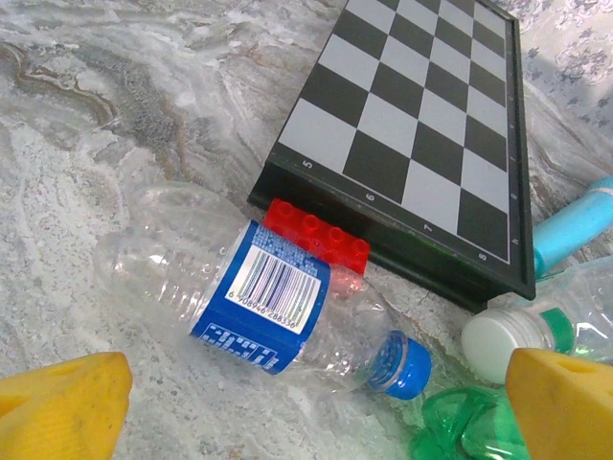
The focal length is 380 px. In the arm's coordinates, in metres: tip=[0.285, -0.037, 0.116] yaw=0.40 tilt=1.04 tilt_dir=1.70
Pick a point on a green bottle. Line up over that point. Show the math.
Green bottle: pixel (471, 425)
Going straight down, the gripper lands at: (226, 408)
Gap right in the picture ≈ 0.097 m
Gap up in the picture ≈ -0.007 m
Picture right, in the arm's axes = (cos(yaw), sin(yaw)) = (cos(0.40), sin(0.40)) = (0.921, 0.389)
Picture up, in the arm's axes = (-sin(yaw), cos(yaw)) = (-0.389, 0.921)
Move = gap right × picture right + gap up × picture up = 0.097 × (0.921, 0.389) + (-0.007) × (-0.389, 0.921) = (0.092, 0.031) m
New position = tip + move = (0.285, -0.037) + (0.092, 0.031) = (0.377, -0.006) m
Distance to move = √(0.092² + 0.031²) = 0.097 m
Lined up before moving (within 0.02 m)? 0.097 ≥ 0.02, so no
